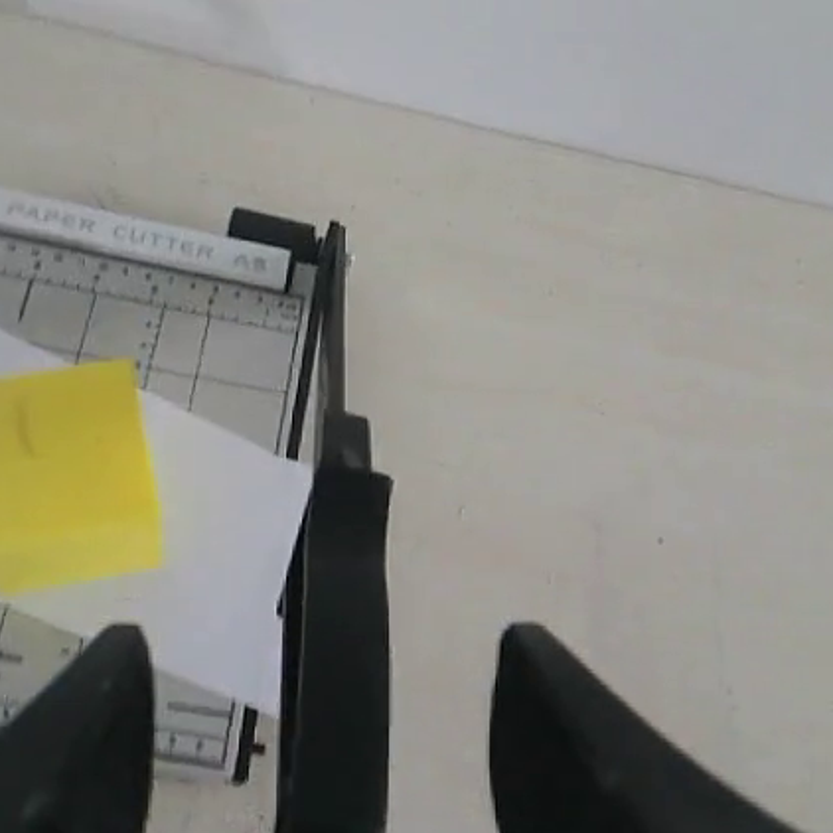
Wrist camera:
### To grab the yellow cube, do I steer left or right?
Left.

### fingertips to the yellow cube, forward component along the approach axis only?
Approx. 194 millimetres.

